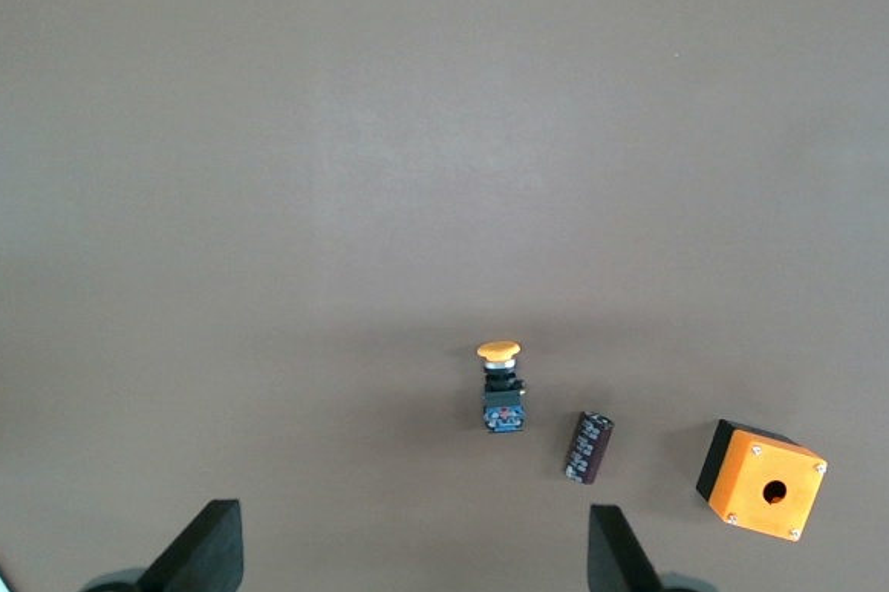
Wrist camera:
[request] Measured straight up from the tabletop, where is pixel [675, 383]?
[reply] 0 mm
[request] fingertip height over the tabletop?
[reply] 395 mm
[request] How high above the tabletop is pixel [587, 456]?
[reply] 30 mm
